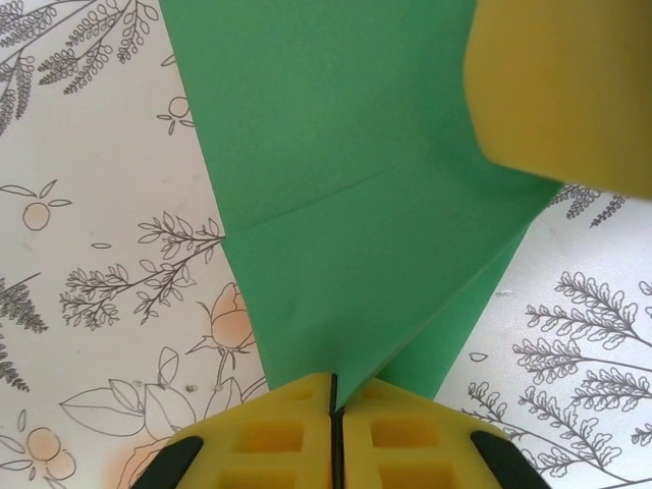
Prompt: Find the distance between the point at x=265, y=268 and the camera. (Unit: centimetres) Answer in JSON.
Response: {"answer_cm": 10.2}

Prompt: Find the distance between the point at x=11, y=264 and the camera. (Unit: centimetres) Answer in JSON.
Response: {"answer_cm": 11.3}

Prompt: Find the distance between the point at x=98, y=230 and the camera. (Unit: centimetres) Answer in JSON.
Response: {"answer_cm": 10.9}

Prompt: Find the distance between the point at x=195, y=160 and the camera. (Unit: centimetres) Answer in JSON.
Response: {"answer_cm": 10.5}

Prompt: Find the distance between the point at x=9, y=245 and the camera. (Unit: centimetres) Answer in JSON.
Response: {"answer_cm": 11.3}

Prompt: Find the distance between the point at x=157, y=382 and the camera. (Unit: centimetres) Answer in JSON.
Response: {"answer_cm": 11.0}

